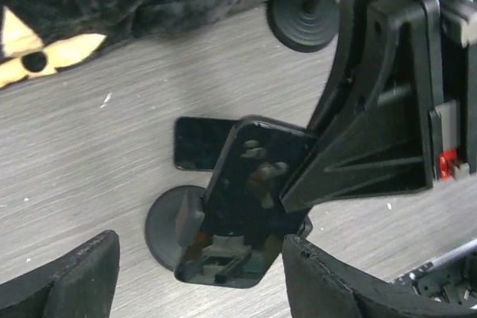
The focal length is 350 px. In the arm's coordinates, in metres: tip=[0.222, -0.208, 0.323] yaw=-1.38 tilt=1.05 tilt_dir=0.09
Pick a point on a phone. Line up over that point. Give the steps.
Phone: at (239, 204)
Going straight down, the gripper lands at: (178, 247)
Offset right in the image ≈ 0.034 m
Offset up in the image ≈ 0.025 m
Image right, in the arm's axes = (cos(yaw), sin(yaw)) = (cos(-1.38), sin(-1.38)) = (0.190, -0.982)
Image up, in the arm's axes = (-sin(yaw), cos(yaw)) = (0.982, 0.190)
Move = offset right · image right + offset up · image up = 0.034 · (0.190, -0.982) + 0.025 · (0.982, 0.190) = (0.031, -0.029) m
New position = tip + move = (0.222, -0.208) + (0.031, -0.029) = (0.253, -0.237) m
Length of the move = √(0.031² + (-0.029)²) = 0.042 m
Already lined up (within 0.02 m)? 0.042 ≥ 0.02, so no
